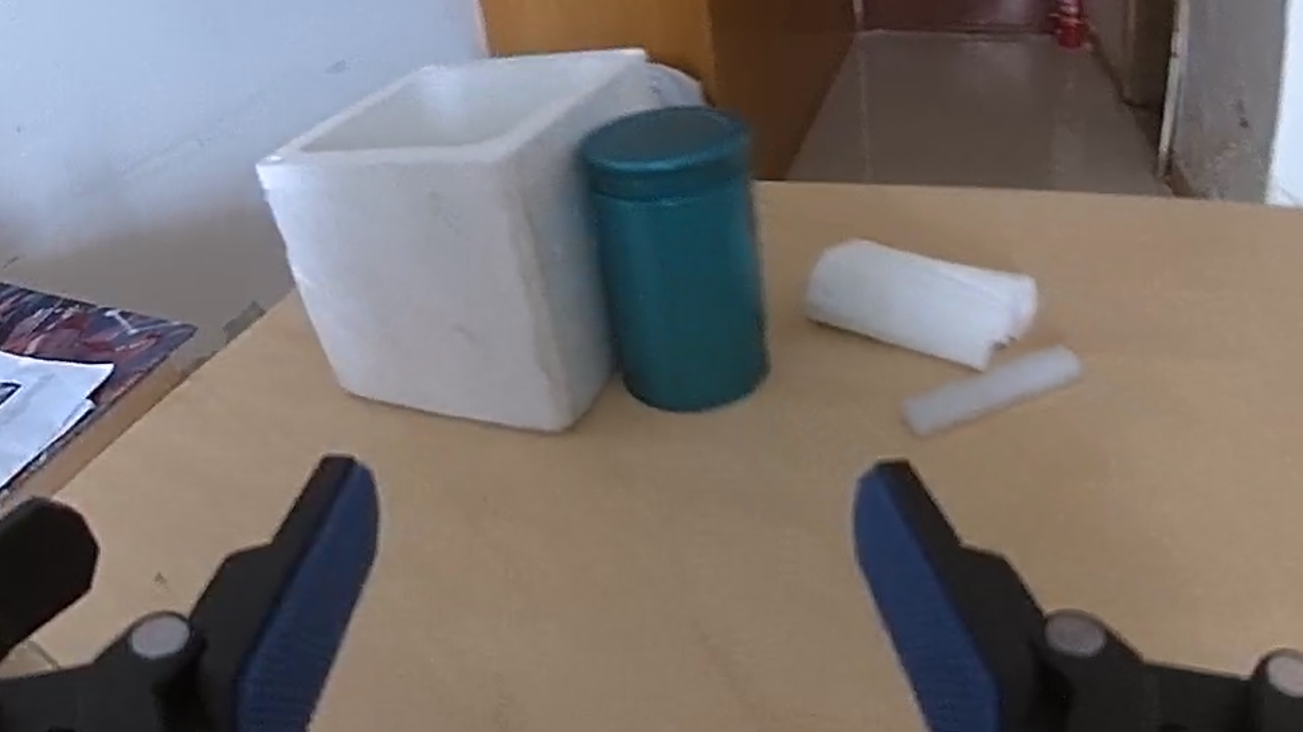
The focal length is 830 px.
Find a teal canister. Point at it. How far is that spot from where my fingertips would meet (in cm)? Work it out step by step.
Where the fingertips would meet: at (620, 481), depth: about 12.9 cm
Teal canister: at (677, 267), depth: about 40.3 cm
Forward = object depth - fingertip depth = 40.3 - 12.9 = 27.4 cm
Right of the fingertips: about 3.0 cm
Down from the fingertips: about -3.0 cm
Total distance = sqrt(forward^2 + right^2 + down^2) = sqrt(27.4^2 + 3.0^2 + (-3.0)^2) = 27.7 cm
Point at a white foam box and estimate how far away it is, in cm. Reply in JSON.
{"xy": [452, 267], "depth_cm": 40.2}
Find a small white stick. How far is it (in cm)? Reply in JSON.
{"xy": [987, 387], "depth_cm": 39.8}
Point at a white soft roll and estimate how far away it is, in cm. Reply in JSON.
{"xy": [915, 288], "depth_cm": 44.6}
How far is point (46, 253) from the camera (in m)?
0.986
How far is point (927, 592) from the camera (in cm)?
8.6
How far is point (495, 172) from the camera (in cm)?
36.5
